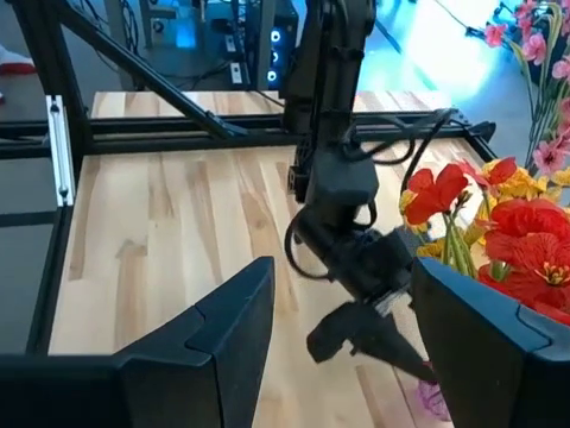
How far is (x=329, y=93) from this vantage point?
1.257 ft

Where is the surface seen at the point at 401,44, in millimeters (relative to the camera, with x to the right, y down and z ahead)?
(1047, -1511, 3339)

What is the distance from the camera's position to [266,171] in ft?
2.169

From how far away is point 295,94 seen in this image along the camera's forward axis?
62.9 centimetres

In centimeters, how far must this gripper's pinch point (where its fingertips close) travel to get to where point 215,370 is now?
5.9

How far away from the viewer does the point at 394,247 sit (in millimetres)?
340

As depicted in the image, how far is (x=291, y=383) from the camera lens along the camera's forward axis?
0.424m

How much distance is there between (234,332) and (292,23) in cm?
226.9

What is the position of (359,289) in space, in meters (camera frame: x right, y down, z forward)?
(0.072, 0.072, 0.367)

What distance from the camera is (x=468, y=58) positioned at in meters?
3.311

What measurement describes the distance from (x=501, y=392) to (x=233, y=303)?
0.051 m

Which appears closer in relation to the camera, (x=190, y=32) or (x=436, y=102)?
(x=436, y=102)

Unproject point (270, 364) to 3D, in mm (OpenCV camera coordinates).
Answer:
(-16, 169, 436)

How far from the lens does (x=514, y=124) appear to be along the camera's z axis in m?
2.624

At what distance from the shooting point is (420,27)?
144.46 inches

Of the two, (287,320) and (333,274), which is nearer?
(333,274)

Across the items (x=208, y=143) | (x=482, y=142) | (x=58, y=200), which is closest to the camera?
(x=58, y=200)

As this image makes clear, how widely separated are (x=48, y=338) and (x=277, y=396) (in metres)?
0.256

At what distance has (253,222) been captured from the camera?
580 mm

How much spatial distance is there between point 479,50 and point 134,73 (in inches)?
149.83

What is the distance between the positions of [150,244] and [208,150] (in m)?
0.217

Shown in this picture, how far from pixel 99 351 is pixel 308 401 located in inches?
9.11

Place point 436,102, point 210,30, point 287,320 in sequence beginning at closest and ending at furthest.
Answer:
point 287,320, point 436,102, point 210,30

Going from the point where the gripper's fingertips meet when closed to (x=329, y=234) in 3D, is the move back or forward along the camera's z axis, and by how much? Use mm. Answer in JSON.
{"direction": "forward", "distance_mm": 281}

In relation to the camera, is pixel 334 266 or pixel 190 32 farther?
pixel 190 32

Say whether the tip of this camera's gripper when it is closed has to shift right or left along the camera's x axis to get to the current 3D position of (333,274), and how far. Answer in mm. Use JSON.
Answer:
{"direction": "right", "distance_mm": 30}

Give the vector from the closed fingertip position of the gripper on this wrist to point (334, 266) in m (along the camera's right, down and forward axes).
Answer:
(0.031, 0.035, 0.278)
